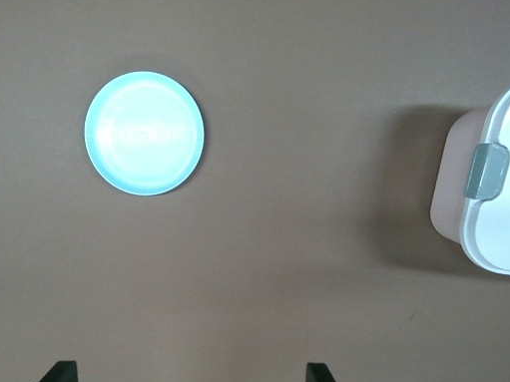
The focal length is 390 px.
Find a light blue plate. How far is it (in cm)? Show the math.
Location: (145, 124)
Edge pixels: (144, 72), (144, 194)
Span in pixels = 194 - 72 = 122 px
True span ≈ 18.5 cm
Depth = focal length × true span / span in pixels = 390 × 18.5 / 122 = 59.1 cm
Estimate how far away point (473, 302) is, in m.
0.642
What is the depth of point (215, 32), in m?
0.578
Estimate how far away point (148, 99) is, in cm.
59.2
